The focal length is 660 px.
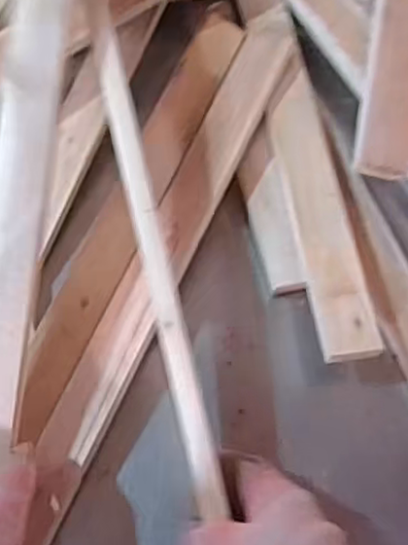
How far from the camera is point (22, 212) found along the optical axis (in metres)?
0.43

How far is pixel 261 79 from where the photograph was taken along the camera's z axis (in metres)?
0.56

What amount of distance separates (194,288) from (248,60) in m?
0.20

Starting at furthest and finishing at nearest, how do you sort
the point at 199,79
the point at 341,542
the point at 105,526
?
the point at 199,79 > the point at 105,526 > the point at 341,542

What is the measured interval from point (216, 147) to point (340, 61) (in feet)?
0.49

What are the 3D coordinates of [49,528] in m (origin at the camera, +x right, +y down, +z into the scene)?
(-0.109, 0.181, 0.452)

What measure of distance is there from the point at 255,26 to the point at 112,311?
29.8 centimetres

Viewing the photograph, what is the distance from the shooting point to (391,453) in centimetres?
51.2

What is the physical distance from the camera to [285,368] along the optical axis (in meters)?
0.53

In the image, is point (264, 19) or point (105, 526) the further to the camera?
point (264, 19)

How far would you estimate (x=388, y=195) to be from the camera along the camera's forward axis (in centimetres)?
61.1

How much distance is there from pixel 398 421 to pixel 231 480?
0.497 feet

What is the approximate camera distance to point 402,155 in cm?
51.8

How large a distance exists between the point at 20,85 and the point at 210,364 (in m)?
0.25

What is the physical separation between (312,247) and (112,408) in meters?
0.20

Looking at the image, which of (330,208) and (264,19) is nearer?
(330,208)

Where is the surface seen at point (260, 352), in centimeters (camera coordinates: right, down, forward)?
(4.6, 6.5, 53.7)

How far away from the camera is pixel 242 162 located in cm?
57.2

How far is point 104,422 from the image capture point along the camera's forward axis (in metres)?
0.48

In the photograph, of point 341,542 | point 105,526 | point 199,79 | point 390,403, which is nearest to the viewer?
point 341,542

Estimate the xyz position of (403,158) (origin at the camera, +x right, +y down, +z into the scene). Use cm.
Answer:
(15.1, -8.6, 51.6)

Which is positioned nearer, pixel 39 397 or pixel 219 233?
pixel 39 397

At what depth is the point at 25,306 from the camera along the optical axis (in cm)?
43.5
